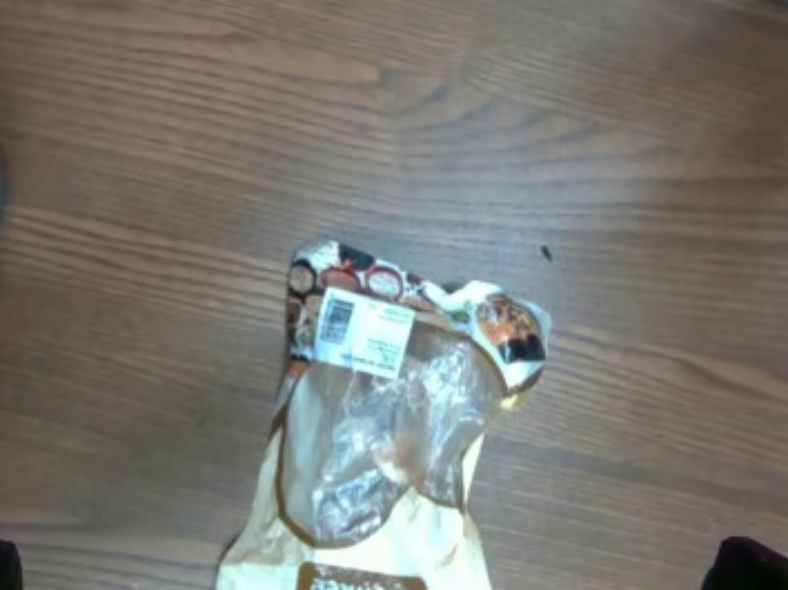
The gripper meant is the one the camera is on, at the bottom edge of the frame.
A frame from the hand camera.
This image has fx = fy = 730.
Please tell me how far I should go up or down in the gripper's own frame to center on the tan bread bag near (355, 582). 0.217 m down
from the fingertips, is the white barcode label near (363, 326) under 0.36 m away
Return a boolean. true
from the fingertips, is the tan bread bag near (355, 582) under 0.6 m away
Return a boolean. true
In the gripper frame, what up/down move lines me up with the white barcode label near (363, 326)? 0.100 m down
